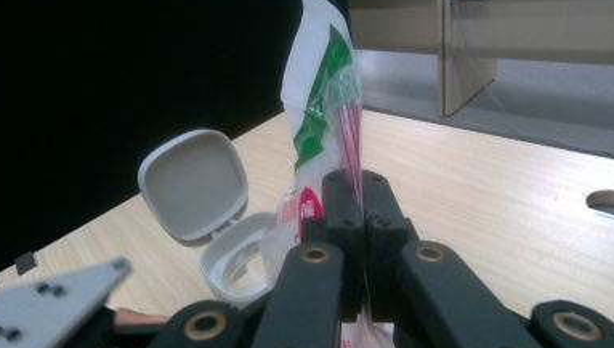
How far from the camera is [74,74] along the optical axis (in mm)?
589

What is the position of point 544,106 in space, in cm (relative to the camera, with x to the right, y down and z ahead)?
(115.7, -32.8, 164.9)

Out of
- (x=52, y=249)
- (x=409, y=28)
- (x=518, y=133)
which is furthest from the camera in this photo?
(x=409, y=28)

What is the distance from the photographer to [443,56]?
1.608m

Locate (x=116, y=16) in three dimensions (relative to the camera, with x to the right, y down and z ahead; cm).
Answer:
(-32.5, -26.8, 60.0)

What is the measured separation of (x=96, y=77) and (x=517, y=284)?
684 millimetres

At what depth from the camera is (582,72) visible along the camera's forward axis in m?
1.833

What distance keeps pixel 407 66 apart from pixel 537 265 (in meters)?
2.376

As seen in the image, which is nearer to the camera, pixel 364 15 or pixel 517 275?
pixel 517 275

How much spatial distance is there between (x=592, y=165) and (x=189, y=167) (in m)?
0.430

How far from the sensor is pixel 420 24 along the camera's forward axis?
1.642 metres

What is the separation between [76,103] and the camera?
0.607 m

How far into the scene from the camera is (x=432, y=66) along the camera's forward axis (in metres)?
2.349

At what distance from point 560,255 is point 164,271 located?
1.323 ft

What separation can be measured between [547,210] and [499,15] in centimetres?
136.9

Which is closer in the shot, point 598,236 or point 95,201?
point 598,236

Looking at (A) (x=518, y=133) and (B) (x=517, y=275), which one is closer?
(B) (x=517, y=275)

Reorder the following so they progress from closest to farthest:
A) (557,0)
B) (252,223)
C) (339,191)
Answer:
(339,191), (252,223), (557,0)

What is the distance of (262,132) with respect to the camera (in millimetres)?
648

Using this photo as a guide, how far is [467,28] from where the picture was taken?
4.980 ft

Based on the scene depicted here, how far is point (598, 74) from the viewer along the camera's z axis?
1.786 meters

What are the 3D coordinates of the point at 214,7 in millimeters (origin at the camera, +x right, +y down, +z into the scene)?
(-188, -339, 711)

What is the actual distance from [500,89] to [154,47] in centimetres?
185.7
